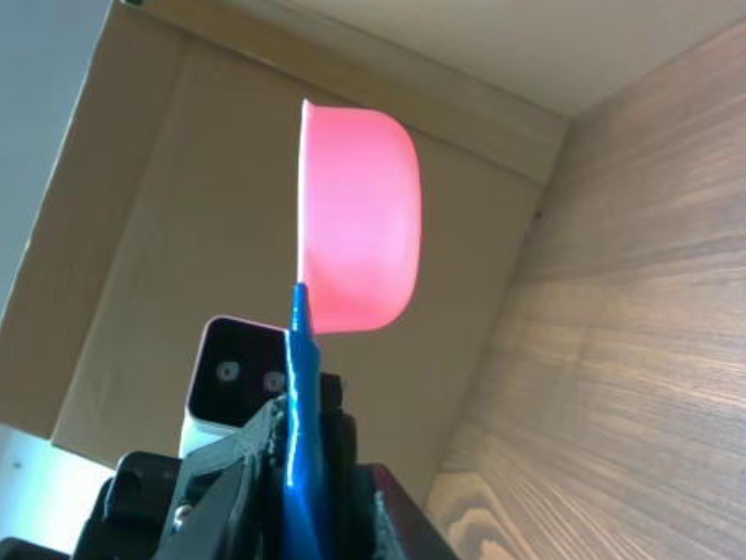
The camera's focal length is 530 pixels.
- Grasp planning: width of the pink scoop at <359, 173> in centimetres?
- 3.2 centimetres
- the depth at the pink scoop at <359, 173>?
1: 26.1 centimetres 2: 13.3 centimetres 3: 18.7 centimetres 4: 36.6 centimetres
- 2
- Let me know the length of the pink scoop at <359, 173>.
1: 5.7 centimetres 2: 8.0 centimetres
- 1
